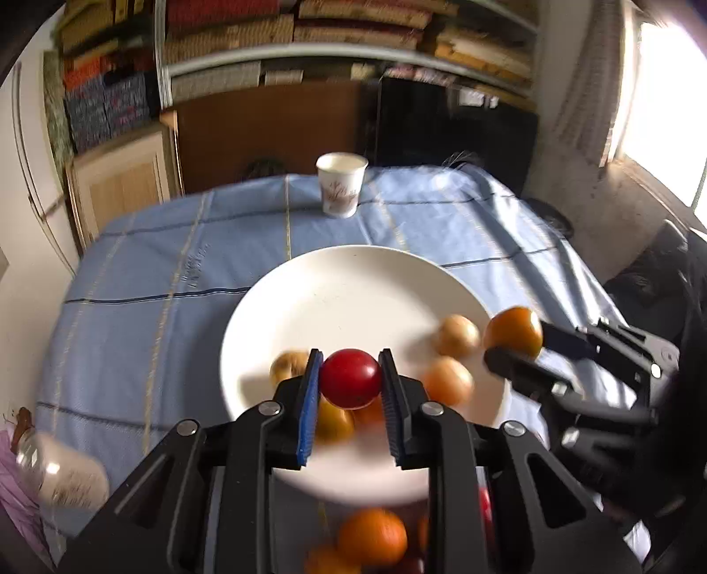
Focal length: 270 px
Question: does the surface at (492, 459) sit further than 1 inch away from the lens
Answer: yes

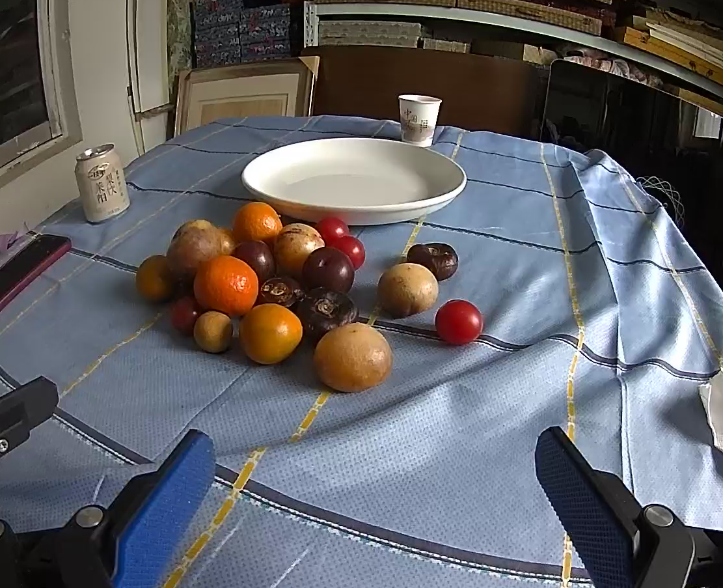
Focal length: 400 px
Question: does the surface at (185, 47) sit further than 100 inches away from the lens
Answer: no

